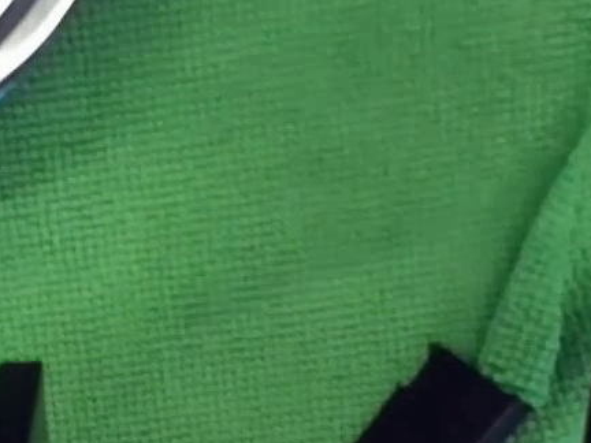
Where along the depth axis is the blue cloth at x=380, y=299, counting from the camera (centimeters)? no blue cloth in this image
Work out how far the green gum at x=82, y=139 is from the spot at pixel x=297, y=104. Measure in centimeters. not in view
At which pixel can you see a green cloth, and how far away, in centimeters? x=303, y=136, 18.8 centimeters
